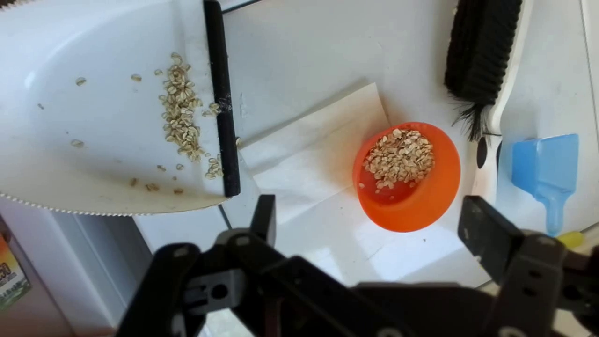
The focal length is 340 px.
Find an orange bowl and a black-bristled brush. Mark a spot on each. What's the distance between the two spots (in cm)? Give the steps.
Orange bowl: at (405, 221), depth ≈ 40.5 cm
Black-bristled brush: at (480, 52), depth ≈ 37.1 cm
Difference in the image plane ≈ 20.1 cm
Depth difference = 40.5 - 37.1 = 3.4 cm
Total distance = √(difference in the image plane² + depth difference²) = √(20.1² + 3.4²) = 20.4 cm
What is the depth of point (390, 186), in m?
0.42
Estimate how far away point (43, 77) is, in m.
0.31
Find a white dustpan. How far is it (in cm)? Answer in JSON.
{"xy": [107, 116], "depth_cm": 33.5}
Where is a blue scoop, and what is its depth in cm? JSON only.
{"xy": [552, 161], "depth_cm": 41.4}
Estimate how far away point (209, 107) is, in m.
0.36
